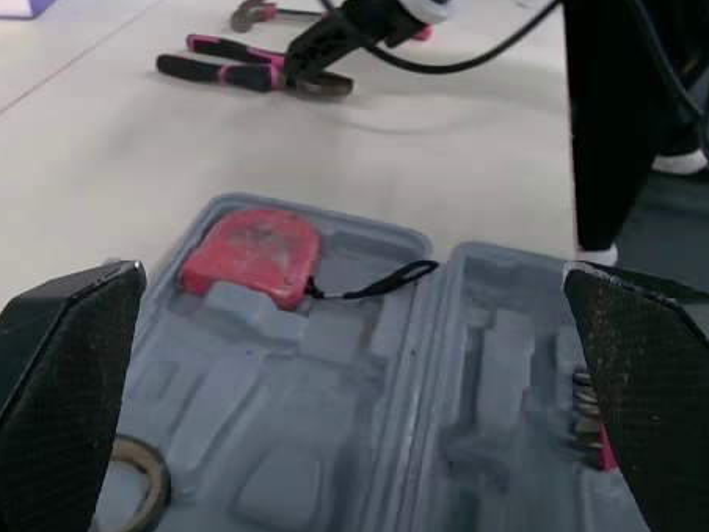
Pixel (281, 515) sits 8.6 inches from the camera.
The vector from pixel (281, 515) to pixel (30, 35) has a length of 19.6 inches.
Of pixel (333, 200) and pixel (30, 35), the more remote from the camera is pixel (30, 35).
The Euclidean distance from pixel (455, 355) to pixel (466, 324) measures 0.8 inches.
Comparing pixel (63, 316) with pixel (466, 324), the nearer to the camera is pixel (63, 316).
